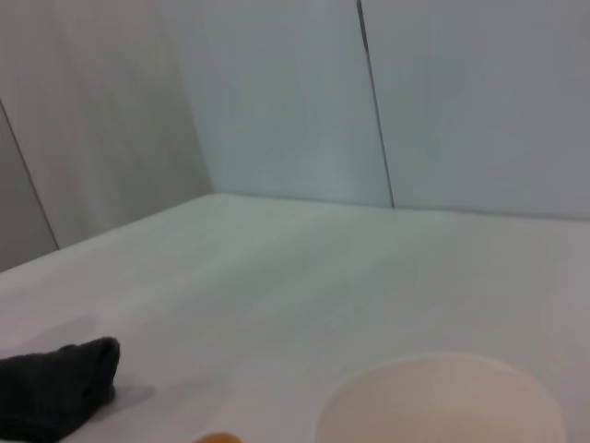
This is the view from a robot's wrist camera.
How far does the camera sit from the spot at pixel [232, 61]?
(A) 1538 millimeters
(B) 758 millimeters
B

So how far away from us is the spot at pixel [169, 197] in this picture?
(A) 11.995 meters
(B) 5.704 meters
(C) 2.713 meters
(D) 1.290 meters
D

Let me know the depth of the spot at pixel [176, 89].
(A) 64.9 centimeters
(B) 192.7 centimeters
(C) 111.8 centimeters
C

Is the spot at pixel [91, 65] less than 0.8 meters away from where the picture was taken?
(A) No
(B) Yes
A

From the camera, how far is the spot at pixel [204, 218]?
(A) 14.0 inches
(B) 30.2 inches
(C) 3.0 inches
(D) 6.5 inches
B

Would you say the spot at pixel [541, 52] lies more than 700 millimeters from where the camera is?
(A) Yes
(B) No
B

